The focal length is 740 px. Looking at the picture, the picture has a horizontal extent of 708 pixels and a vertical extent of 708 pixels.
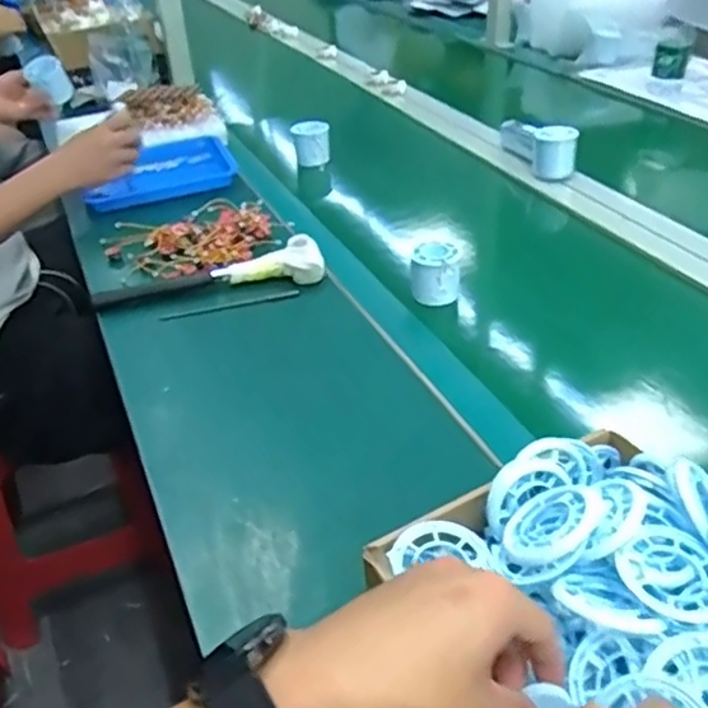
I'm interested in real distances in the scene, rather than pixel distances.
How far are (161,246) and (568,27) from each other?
3.566ft

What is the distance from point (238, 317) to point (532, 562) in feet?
1.60

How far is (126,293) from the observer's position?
82.4 centimetres

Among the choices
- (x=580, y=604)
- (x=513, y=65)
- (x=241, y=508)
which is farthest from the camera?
(x=513, y=65)

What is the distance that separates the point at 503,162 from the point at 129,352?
64.3cm

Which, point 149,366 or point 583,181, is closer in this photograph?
point 149,366

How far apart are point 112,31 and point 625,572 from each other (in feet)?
4.45

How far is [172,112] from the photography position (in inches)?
46.22

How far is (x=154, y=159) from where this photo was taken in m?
1.14

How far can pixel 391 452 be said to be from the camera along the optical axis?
0.93 metres

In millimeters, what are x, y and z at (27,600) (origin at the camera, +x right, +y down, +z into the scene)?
(-614, 463, 1397)

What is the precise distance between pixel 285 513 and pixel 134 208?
1.576 ft

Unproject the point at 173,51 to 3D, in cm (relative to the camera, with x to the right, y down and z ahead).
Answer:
(-33.1, -55.6, 136.6)

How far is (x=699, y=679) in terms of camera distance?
1.137ft

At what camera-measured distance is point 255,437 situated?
875mm

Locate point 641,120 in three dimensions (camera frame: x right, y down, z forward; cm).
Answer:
(58.0, -47.2, 150.2)

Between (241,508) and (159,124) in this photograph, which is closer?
(241,508)

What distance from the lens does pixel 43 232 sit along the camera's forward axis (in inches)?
64.55

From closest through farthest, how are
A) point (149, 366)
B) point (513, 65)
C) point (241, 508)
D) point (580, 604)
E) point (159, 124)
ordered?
point (580, 604)
point (149, 366)
point (241, 508)
point (159, 124)
point (513, 65)

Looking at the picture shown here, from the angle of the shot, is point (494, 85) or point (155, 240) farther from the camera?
point (494, 85)

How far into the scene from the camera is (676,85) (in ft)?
4.45

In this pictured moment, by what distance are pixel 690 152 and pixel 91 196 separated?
1068 millimetres

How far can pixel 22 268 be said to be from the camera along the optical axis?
3.672 ft
